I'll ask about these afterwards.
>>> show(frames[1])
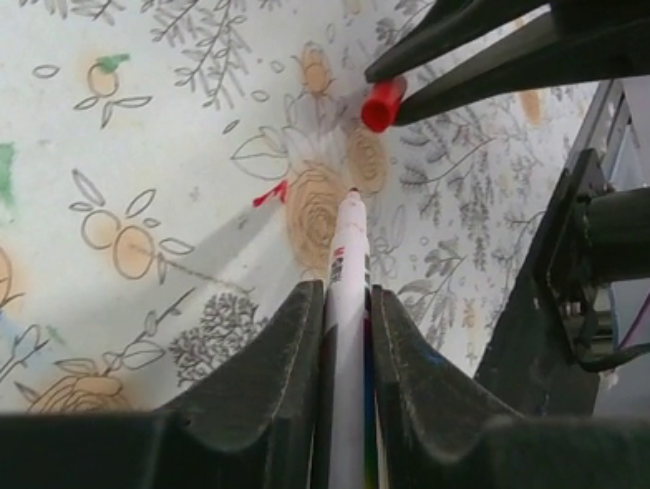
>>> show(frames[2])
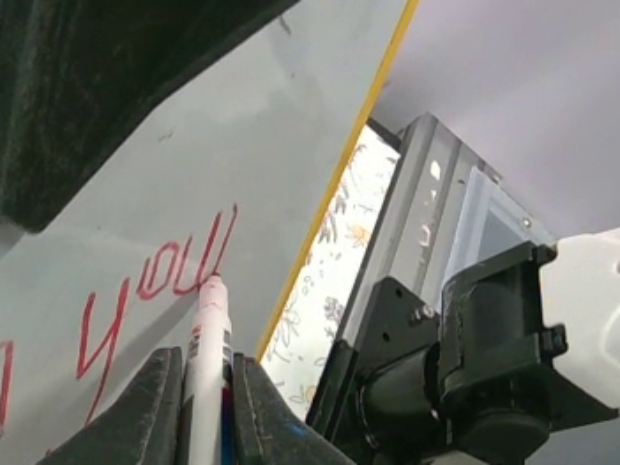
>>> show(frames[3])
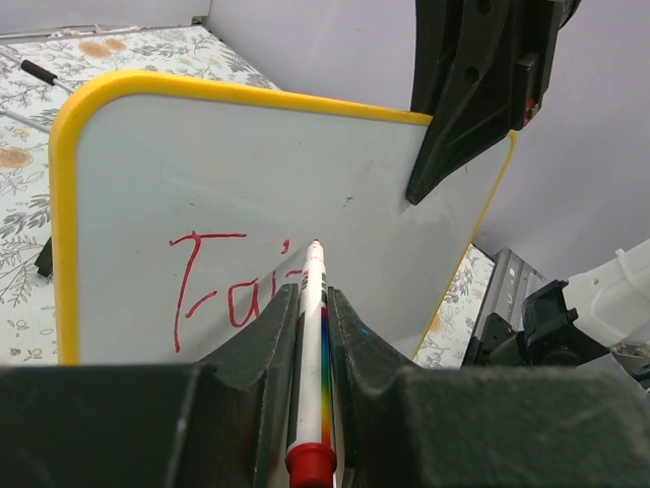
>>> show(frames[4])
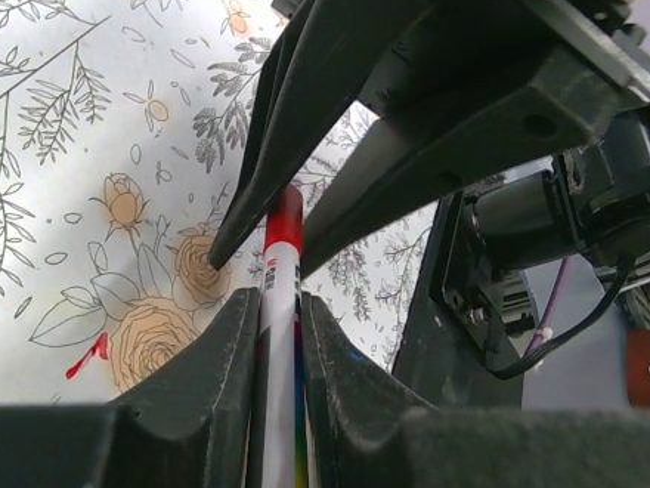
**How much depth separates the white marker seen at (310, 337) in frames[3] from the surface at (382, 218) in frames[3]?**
Along the depth axis, the surface at (382, 218) in frames[3] lies beyond the white marker seen at (310, 337) in frames[3] by 0.138 meters.

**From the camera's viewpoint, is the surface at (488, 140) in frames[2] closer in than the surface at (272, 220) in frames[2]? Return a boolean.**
False

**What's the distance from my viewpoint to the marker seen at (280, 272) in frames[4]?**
The depth of the marker seen at (280, 272) in frames[4] is 0.150 meters.

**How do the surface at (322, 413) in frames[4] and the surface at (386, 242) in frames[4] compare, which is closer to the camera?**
The surface at (322, 413) in frames[4] and the surface at (386, 242) in frames[4] differ in depth, and the closer of them is the surface at (322, 413) in frames[4].

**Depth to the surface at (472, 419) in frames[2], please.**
The photo places the surface at (472, 419) in frames[2] at a depth of 0.332 meters.

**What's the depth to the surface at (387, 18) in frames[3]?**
Looking through the camera, the surface at (387, 18) in frames[3] is about 0.645 meters away.

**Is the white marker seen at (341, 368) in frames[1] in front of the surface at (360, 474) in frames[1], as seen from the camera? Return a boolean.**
False

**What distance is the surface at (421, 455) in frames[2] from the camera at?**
The photo places the surface at (421, 455) in frames[2] at a depth of 0.403 meters.

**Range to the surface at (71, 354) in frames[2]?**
Looking through the camera, the surface at (71, 354) in frames[2] is about 0.147 meters away.

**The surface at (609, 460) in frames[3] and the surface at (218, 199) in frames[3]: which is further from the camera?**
As for the surface at (609, 460) in frames[3] and the surface at (218, 199) in frames[3], the farther away is the surface at (218, 199) in frames[3].

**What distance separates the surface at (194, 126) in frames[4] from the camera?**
The surface at (194, 126) in frames[4] lies at roughly 0.238 meters from the camera.

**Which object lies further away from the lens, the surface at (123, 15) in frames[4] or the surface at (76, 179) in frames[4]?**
From the camera's viewpoint, the farther of the surface at (123, 15) in frames[4] and the surface at (76, 179) in frames[4] is the surface at (123, 15) in frames[4].

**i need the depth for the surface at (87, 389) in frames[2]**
The camera is separated from the surface at (87, 389) in frames[2] by 0.164 meters.

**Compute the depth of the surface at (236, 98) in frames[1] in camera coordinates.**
The camera sees the surface at (236, 98) in frames[1] at a depth of 0.194 meters.

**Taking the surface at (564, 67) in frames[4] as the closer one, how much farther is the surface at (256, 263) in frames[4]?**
Relative to the surface at (564, 67) in frames[4], the surface at (256, 263) in frames[4] is further back by 0.117 meters.

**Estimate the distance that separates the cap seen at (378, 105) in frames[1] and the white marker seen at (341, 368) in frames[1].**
Measured point to point, the cap seen at (378, 105) in frames[1] and the white marker seen at (341, 368) in frames[1] are 0.118 meters apart.

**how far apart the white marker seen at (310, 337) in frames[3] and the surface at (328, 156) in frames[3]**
The surface at (328, 156) in frames[3] lies at a distance from the white marker seen at (310, 337) in frames[3] of about 0.103 meters.

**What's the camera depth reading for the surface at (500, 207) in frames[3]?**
Measured from the camera, the surface at (500, 207) in frames[3] is 0.708 meters away.

